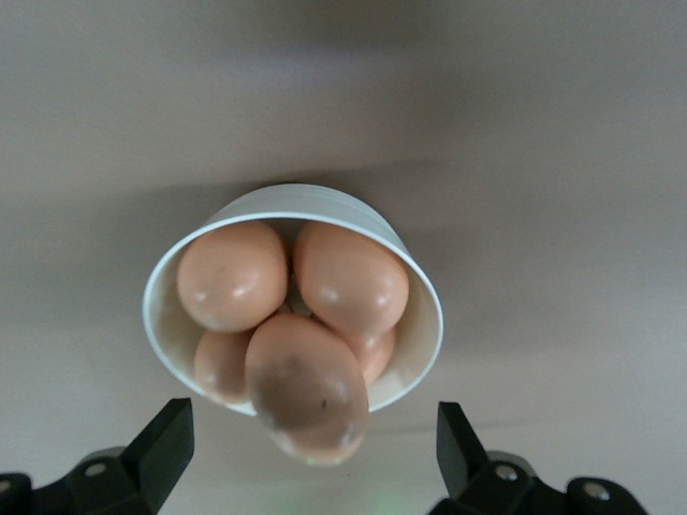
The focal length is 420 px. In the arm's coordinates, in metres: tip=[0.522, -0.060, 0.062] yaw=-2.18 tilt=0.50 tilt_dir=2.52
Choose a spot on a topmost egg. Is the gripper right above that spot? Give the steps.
Topmost egg: pixel (305, 386)
Spot straight below the gripper: (318, 410)
Offset right in the picture: about -0.003 m
Offset up in the picture: about 0.026 m
Picture right, in the arm's axes = (cos(yaw), sin(yaw)) = (cos(-2.18), sin(-2.18)) = (-0.572, -0.820)
Picture up, in the arm's axes = (-sin(yaw), cos(yaw)) = (0.820, -0.572)
Move = offset right * picture right + offset up * picture up = -0.003 * (-0.572, -0.820) + 0.026 * (0.820, -0.572) = (0.023, -0.012) m
Goal = tip + move = (0.522, -0.060) + (0.023, -0.012) = (0.545, -0.072) m
Length of the move = sqrt(0.023^2 + (-0.012)^2) = 0.026 m
Lined up (within 0.02 m)? 0.026 >= 0.02, so no
